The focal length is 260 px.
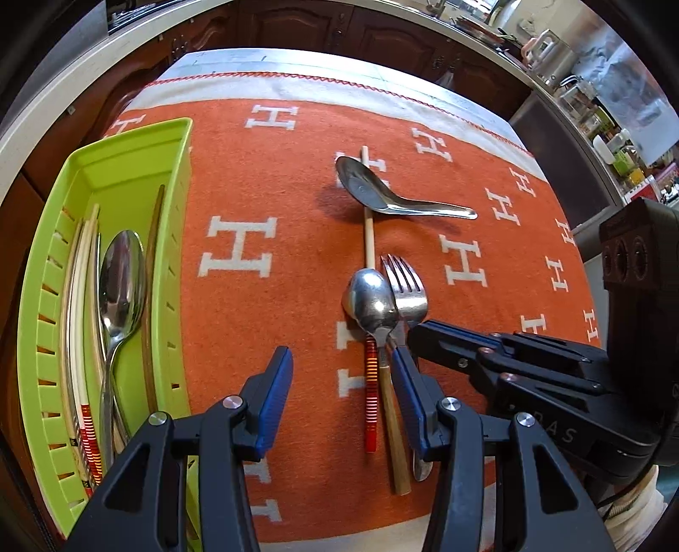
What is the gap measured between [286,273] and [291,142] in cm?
12.4

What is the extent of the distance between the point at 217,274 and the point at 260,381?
86mm

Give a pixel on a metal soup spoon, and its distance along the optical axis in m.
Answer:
(368,186), 0.180 m

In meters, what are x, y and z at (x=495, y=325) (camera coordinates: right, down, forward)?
(0.131, 0.031, 0.187)

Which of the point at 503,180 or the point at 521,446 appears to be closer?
the point at 521,446

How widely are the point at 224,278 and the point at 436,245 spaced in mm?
158

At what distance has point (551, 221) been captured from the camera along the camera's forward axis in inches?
11.10

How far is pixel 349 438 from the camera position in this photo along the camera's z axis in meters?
0.134

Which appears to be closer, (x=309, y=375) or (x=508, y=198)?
(x=309, y=375)

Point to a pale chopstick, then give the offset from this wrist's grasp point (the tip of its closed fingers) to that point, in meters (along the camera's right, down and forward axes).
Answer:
(371, 241), offset (0.023, -0.067, 0.047)

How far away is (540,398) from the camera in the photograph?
0.235 ft

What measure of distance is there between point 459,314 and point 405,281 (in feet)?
0.192

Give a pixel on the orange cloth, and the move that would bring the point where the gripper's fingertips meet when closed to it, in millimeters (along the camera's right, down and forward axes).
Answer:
[263, 178], offset (-56, -119, 50)

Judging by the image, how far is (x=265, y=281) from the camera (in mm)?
155

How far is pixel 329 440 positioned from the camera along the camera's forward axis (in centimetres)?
13.1

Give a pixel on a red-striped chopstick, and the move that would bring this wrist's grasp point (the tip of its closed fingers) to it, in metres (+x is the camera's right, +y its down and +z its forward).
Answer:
(371, 390), offset (0.020, 0.024, 0.013)

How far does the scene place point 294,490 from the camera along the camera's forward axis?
115mm

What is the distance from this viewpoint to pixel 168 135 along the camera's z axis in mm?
133

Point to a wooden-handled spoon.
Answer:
(373, 302)

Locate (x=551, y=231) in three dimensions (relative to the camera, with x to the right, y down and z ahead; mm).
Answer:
(305, -82, 273)

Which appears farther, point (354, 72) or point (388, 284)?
point (354, 72)

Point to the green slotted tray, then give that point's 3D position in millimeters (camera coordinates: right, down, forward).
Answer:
(177, 254), at (-96, -21, 136)

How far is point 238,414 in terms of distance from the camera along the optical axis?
0.235 ft
